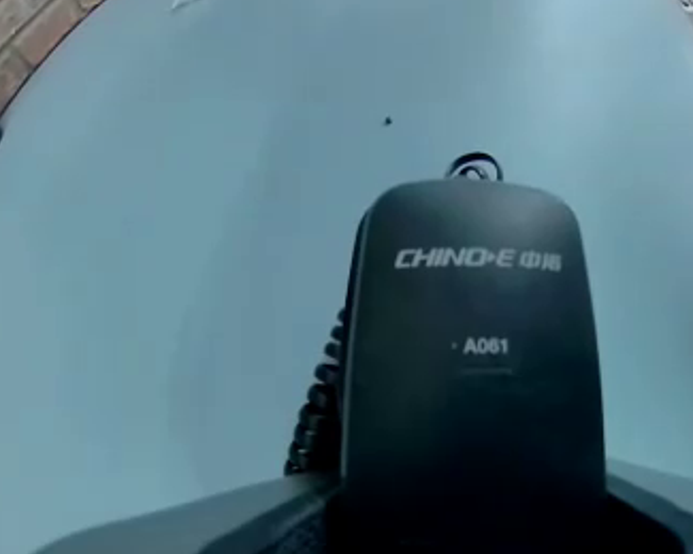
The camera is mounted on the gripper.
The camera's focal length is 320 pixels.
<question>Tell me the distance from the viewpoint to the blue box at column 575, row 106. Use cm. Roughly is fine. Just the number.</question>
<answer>No blue box in this image.</answer>
<question>Report the depth value at the black plastic telephone handset at column 470, row 465. Use cm. Roughly is fine. Just the number.</question>
<answer>5</answer>
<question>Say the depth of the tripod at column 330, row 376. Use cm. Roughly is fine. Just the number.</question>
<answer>Tripod not found.</answer>
